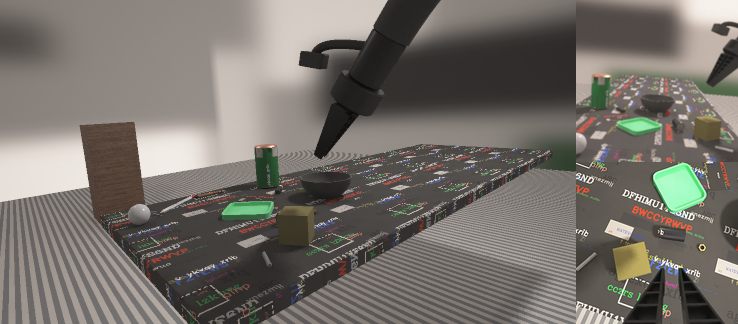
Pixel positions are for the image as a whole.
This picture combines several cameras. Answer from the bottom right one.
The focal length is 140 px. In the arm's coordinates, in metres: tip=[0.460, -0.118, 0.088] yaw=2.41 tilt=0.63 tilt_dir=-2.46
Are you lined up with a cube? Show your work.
Cube: at (631, 261)
Going straight down, the gripper lands at: (663, 275)
Offset right in the picture: about -0.052 m
Offset up in the picture: about 0.022 m
Picture right, in the arm's axes = (cos(yaw), sin(yaw)) = (cos(2.41), sin(2.41)) = (-0.744, 0.668)
Picture up, in the arm's axes = (-sin(yaw), cos(yaw)) = (-0.668, -0.744)
Move = offset right * picture right + offset up * picture up = -0.052 * (-0.744, 0.668) + 0.022 * (-0.668, -0.744) = (0.024, -0.051) m
Goal = tip + move = (0.460, -0.118) + (0.024, -0.051) = (0.484, -0.169) m
Distance to move = sqrt(0.024^2 + (-0.051)^2) = 0.056 m
Lined up (within 0.02 m)? 0.056 >= 0.02, so no
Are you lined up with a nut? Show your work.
Nut: at (703, 246)
Going straight down, the gripper lands at: (663, 275)
Offset right in the picture: about 0.083 m
Offset up in the picture: about 0.054 m
Picture right, in the arm's axes = (cos(yaw), sin(yaw)) = (cos(2.41), sin(2.41)) = (-0.744, 0.668)
Picture up, in the arm's axes = (-sin(yaw), cos(yaw)) = (-0.668, -0.744)
Move = offset right * picture right + offset up * picture up = 0.083 * (-0.744, 0.668) + 0.054 * (-0.668, -0.744) = (-0.098, 0.015) m
Goal = tip + move = (0.460, -0.118) + (-0.098, 0.015) = (0.362, -0.103) m
Distance to move = sqrt((-0.098)^2 + 0.015^2) = 0.099 m
Lined up (within 0.02 m)? 0.099 >= 0.02, so no
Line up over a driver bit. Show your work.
Driver bit: at (586, 261)
Going straight down, the gripper lands at: (663, 275)
Offset right in the picture: about -0.141 m
Offset up in the picture: about 0.027 m
Picture right, in the arm's axes = (cos(yaw), sin(yaw)) = (cos(2.41), sin(2.41)) = (-0.744, 0.668)
Picture up, in the arm's axes = (-sin(yaw), cos(yaw)) = (-0.668, -0.744)
Move = offset right * picture right + offset up * picture up = -0.141 * (-0.744, 0.668) + 0.027 * (-0.668, -0.744) = (0.087, -0.114) m
Goal = tip + move = (0.460, -0.118) + (0.087, -0.114) = (0.547, -0.232) m
Distance to move = sqrt(0.087^2 + (-0.114)^2) = 0.143 m
Lined up before the move (within 0.02 m)? 0.143 >= 0.02, so no
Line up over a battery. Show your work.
Battery: at (672, 233)
Going straight down, the gripper lands at: (663, 275)
Offset right in the picture: about 0.017 m
Offset up in the picture: about 0.076 m
Picture right, in the arm's axes = (cos(yaw), sin(yaw)) = (cos(2.41), sin(2.41)) = (-0.744, 0.668)
Picture up, in the arm's axes = (-sin(yaw), cos(yaw)) = (-0.668, -0.744)
Move = offset right * picture right + offset up * picture up = 0.017 * (-0.744, 0.668) + 0.076 * (-0.668, -0.744) = (-0.063, -0.045) m
Goal = tip + move = (0.460, -0.118) + (-0.063, -0.045) = (0.397, -0.163) m
Distance to move = sqrt((-0.063)^2 + (-0.045)^2) = 0.077 m
Lined up before the move (within 0.02 m)? 0.077 >= 0.02, so no
